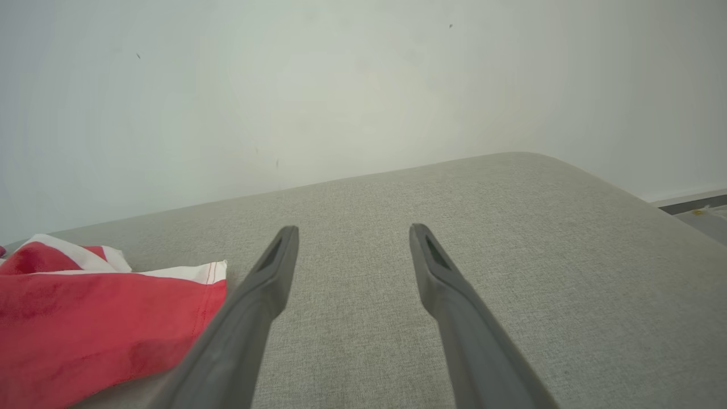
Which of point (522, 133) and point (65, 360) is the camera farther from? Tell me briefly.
Depth comparison of point (522, 133) and point (65, 360): the farther is point (522, 133).
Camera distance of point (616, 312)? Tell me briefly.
In this image, the depth of point (616, 312) is roughly 7.4 inches.
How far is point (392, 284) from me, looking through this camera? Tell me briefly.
The estimated depth of point (392, 284) from the camera is 9.2 inches.
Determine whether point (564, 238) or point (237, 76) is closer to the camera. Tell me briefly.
Looking at point (564, 238) and point (237, 76), the camera sits closer to point (564, 238).
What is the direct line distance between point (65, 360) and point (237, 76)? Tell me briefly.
Taking depth into account, point (65, 360) and point (237, 76) are 19.0 inches apart.
